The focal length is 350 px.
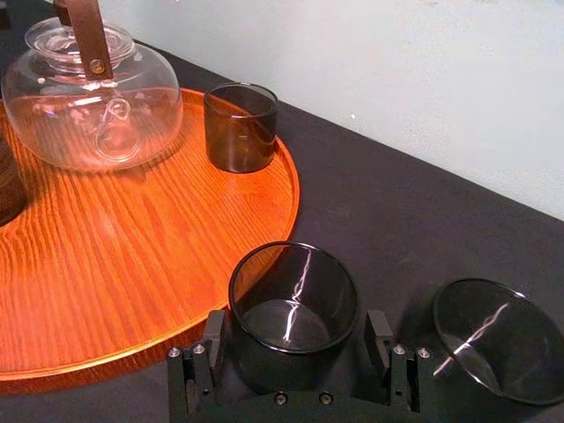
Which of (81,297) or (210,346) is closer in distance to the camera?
(210,346)

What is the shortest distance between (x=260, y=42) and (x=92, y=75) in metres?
0.251

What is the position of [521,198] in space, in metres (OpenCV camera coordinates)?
(0.243, -0.019, 0.353)

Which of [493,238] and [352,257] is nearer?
[352,257]

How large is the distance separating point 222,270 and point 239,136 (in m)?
0.120

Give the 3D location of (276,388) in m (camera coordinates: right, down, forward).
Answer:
(-0.004, 0.087, 0.175)

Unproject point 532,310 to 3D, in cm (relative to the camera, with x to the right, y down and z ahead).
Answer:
(13.1, 5.0, 18.1)

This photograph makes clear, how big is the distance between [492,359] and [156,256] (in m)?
0.228

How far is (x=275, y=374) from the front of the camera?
0.169 meters

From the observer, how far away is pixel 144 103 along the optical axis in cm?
28.2

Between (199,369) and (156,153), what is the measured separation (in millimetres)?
220

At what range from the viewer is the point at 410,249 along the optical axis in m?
0.280

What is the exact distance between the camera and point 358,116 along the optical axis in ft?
1.352

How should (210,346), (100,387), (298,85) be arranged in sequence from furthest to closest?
(298,85) → (100,387) → (210,346)

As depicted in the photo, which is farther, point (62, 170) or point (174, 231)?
point (62, 170)

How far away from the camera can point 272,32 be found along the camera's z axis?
0.420 m

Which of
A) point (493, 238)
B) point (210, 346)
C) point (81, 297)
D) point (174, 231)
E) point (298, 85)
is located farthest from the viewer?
point (298, 85)

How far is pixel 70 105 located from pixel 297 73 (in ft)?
0.867

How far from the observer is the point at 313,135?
0.395 meters

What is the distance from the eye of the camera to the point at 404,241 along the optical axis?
0.287 m

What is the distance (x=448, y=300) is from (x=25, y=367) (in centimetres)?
23.2

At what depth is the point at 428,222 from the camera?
0.306 m

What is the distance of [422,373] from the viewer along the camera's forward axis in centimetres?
14.2
